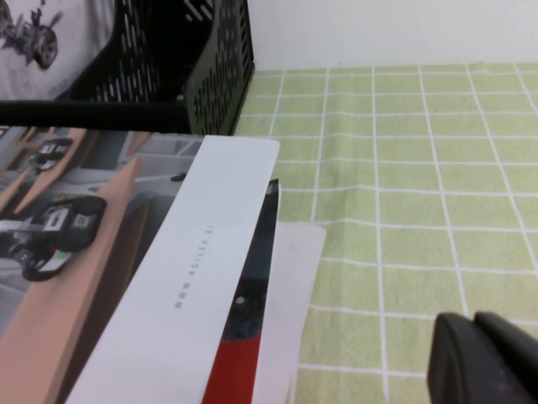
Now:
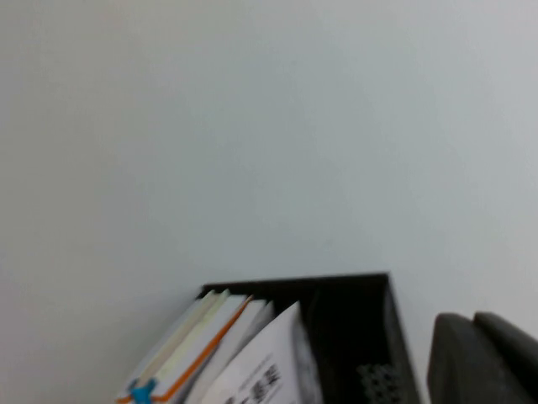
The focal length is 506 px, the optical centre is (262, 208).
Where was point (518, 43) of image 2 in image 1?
out of view
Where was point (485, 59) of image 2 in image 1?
out of view
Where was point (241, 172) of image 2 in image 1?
out of view
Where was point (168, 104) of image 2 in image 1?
out of view
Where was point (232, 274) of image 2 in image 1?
out of view
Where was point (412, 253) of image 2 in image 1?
out of view
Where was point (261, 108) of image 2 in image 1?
out of view
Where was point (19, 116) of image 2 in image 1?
out of view
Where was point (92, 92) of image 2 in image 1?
out of view
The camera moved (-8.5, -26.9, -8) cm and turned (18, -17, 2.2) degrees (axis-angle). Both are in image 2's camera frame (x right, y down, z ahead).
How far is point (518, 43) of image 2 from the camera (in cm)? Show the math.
Same point in image 1: out of view, so can't triangulate
Estimated depth ~ 42.7 cm
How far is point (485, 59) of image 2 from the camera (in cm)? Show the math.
Same point in image 1: out of view, so can't triangulate
Estimated depth ~ 43.3 cm
